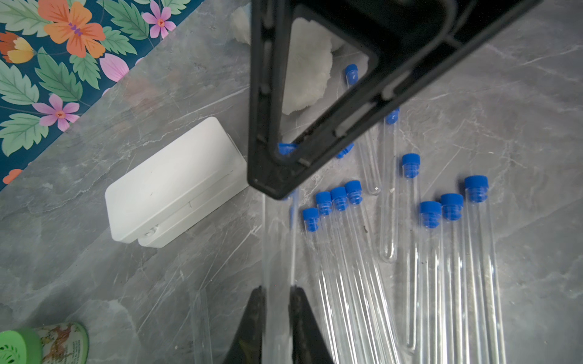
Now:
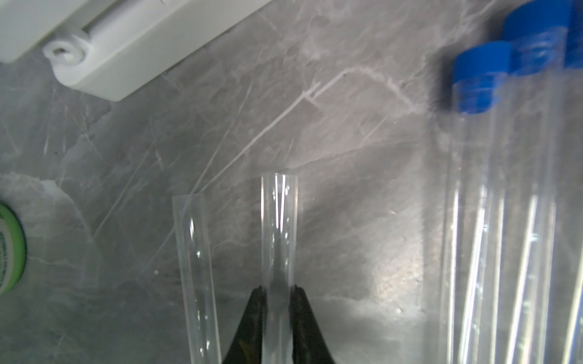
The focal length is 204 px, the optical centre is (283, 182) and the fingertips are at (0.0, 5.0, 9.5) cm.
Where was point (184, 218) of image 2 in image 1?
[195, 306]
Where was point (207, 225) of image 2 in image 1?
[207, 307]
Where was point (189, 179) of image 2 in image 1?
[198, 282]
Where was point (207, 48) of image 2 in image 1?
[207, 217]
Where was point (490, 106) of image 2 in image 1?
[316, 228]
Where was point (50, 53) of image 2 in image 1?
[143, 235]
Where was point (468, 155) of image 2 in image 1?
[318, 247]
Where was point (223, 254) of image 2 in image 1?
[216, 324]
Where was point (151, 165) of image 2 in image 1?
[177, 278]
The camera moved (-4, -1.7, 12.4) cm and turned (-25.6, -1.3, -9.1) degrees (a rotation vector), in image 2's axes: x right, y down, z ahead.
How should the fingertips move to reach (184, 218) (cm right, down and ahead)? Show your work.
In image 1: (195, 306)
Lens distortion: small, but non-square pixels can throw off triangulation
Estimated depth: about 11.4 cm
Right of the camera = (x - centre x) * depth / focal length = (184 - 283) * 11.4 / 204 = -5.5 cm
Down from the camera = (y - centre y) * depth / focal length = (218 - 182) * 11.4 / 204 = 2.0 cm
From the fingertips = (right, down, depth) - fingertips = (-5.5, 2.0, 11.4) - (0.0, 5.0, 9.5) = (-5.5, -3.0, 1.9) cm
Between the fingers? no
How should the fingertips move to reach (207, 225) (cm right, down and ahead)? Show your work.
In image 1: (207, 307)
Lens distortion: small, but non-square pixels can throw off triangulation
Estimated depth: about 11.1 cm
Right of the camera = (x - centre x) * depth / focal length = (207 - 283) * 11.1 / 204 = -4.1 cm
Down from the camera = (y - centre y) * depth / focal length = (225 - 182) * 11.1 / 204 = 2.3 cm
From the fingertips = (right, down, depth) - fingertips = (-4.1, 2.3, 11.1) - (0.0, 5.0, 9.5) = (-4.1, -2.7, 1.6) cm
Between the fingers? no
